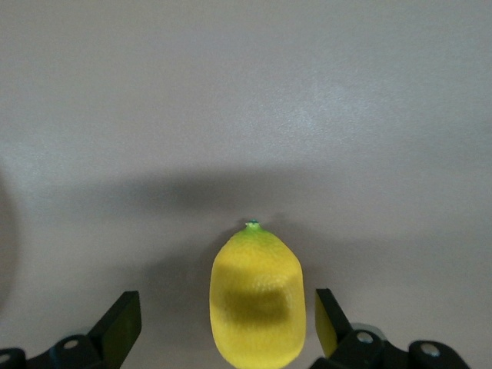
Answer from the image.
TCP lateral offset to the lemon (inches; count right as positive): 0.6
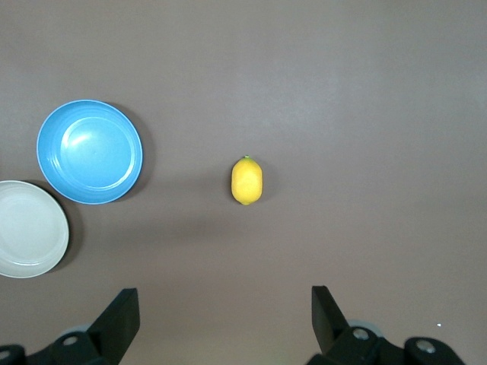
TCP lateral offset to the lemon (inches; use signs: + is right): 0.6
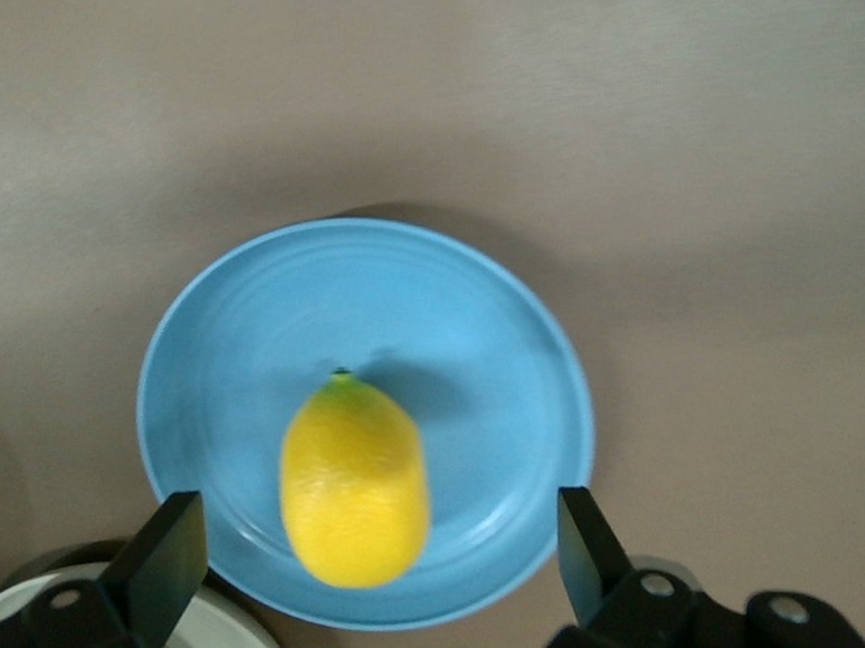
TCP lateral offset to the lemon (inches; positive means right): -0.5
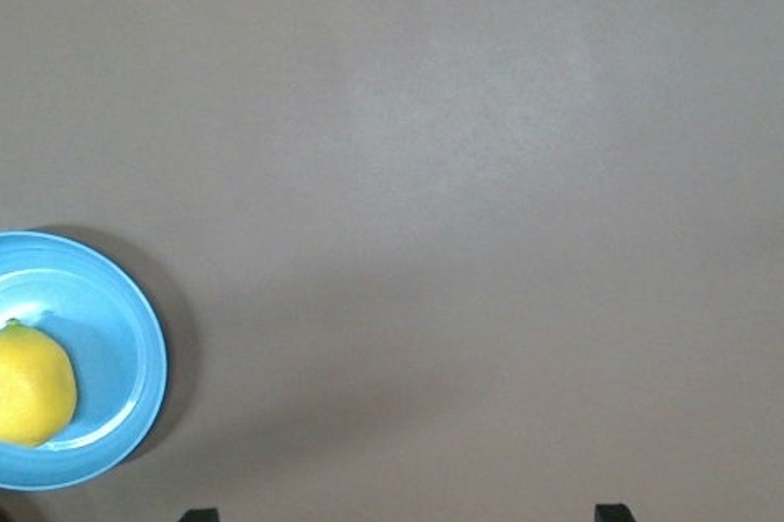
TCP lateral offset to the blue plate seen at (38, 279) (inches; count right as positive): -11.9
